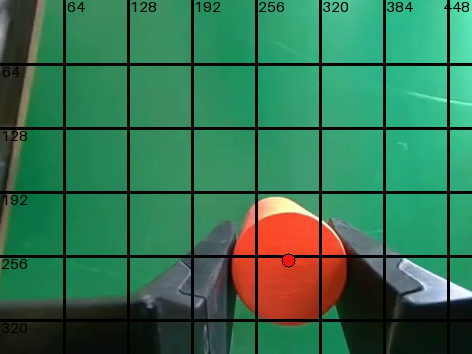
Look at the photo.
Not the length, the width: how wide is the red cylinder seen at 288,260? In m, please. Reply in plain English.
About 0.031 m.
